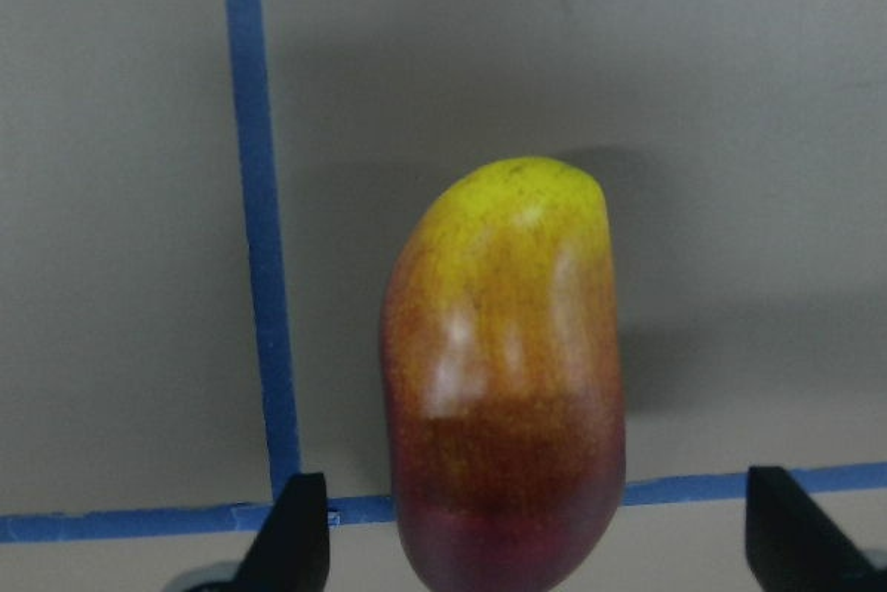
Operator: What's the camera depth reading for the mango, in cm? Tell me briefly.
Robot: I'd estimate 15.6 cm.
Operator: wrist view, how much up or down to line the jaws with the mango, in cm? Tell me briefly.
Robot: 2.6 cm up.
Operator: State the lateral offset of the mango with respect to the gripper tips. [cm] Tell me briefly.
Robot: 0.7 cm left, approximately.
